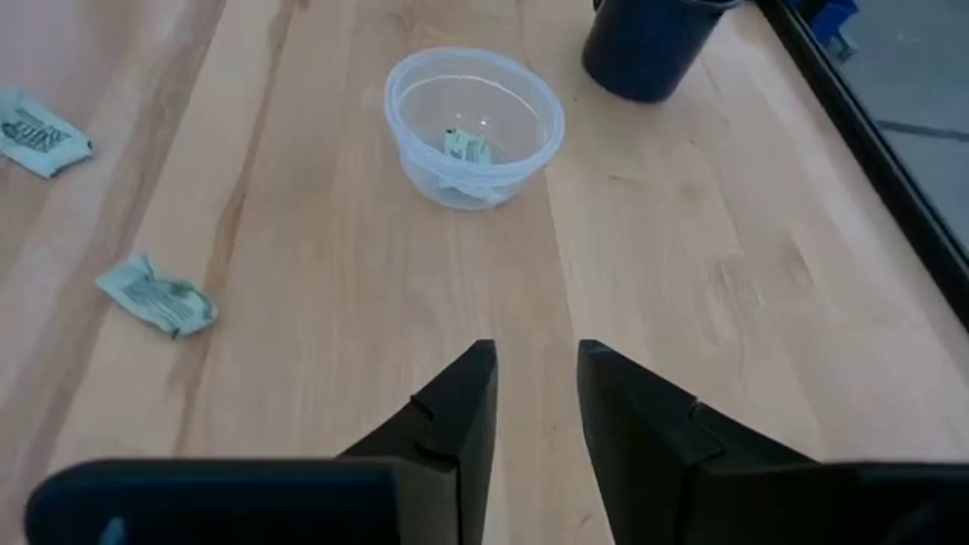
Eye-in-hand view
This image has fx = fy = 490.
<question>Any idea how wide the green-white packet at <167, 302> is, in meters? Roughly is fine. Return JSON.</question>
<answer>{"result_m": 0.02}</answer>
